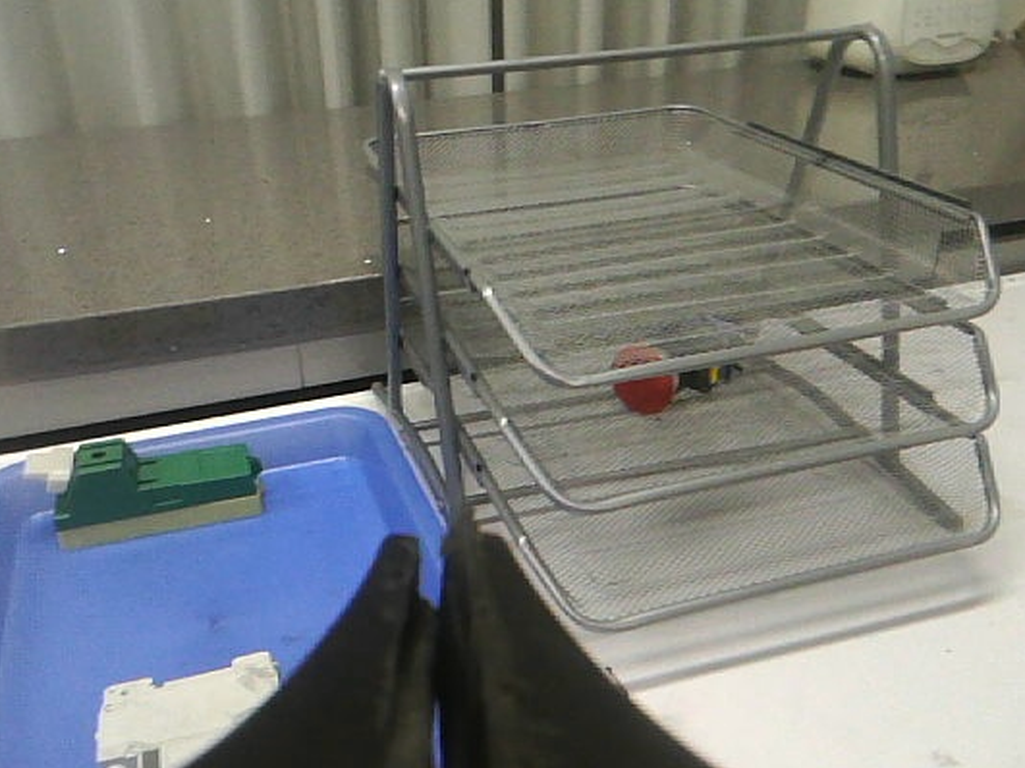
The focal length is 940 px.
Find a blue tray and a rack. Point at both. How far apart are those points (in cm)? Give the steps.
Blue tray: pixel (45, 624), depth ≈ 51.3 cm
Rack: pixel (709, 242), depth ≈ 56.5 cm
Difference across the image ≈ 42.9 cm
Depth difference = 56.5 − 51.3 = 5.2 cm
Total distance = √(difference across the image² + depth difference²) = √(42.9² + 5.2²) = 43.2 cm
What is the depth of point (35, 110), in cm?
116.9
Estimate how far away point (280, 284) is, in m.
0.70
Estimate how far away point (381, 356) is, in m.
0.74
